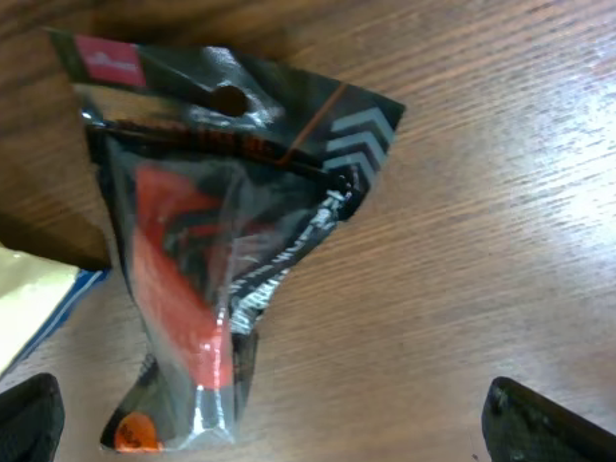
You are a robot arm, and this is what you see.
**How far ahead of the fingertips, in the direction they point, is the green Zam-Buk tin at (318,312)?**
I don't see any green Zam-Buk tin in this image.

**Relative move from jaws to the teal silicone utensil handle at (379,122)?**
I can't see the teal silicone utensil handle here.

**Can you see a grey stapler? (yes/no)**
no

